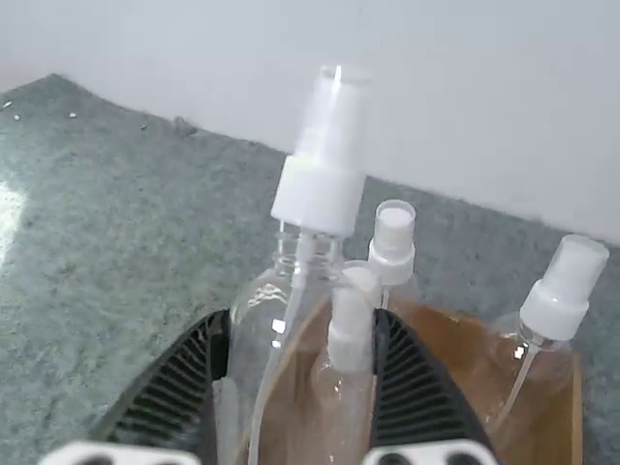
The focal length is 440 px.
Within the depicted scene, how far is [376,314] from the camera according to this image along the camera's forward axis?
5.30 inches

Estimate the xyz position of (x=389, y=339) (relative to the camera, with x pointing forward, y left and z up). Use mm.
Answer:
(120, -20, -29)

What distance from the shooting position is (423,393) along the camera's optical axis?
95 millimetres

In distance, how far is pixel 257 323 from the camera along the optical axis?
0.414ft

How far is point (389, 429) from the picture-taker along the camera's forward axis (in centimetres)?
8.5

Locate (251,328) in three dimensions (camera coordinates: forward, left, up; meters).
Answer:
(0.127, 0.019, -0.028)

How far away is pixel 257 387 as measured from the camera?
127 millimetres

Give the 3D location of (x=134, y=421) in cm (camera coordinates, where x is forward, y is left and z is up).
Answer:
(8.4, 3.5, -3.6)

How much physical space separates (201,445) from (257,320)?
0.151 ft

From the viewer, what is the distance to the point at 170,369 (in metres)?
0.102

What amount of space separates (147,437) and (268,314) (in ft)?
0.164

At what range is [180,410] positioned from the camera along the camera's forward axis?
0.090 metres

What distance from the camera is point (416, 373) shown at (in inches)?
4.04

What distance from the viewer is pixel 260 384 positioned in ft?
0.414
